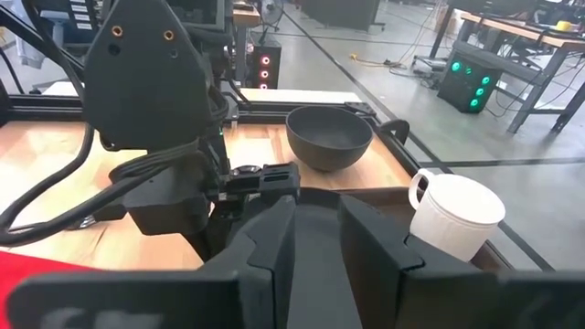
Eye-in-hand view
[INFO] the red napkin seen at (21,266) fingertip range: 35.5 centimetres.
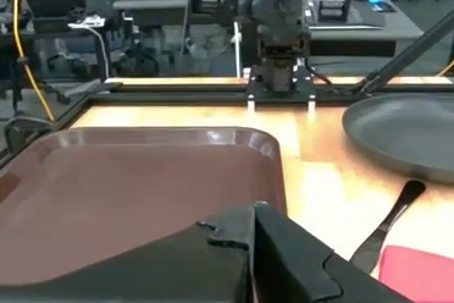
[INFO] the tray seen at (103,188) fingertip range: 42.1 centimetres.
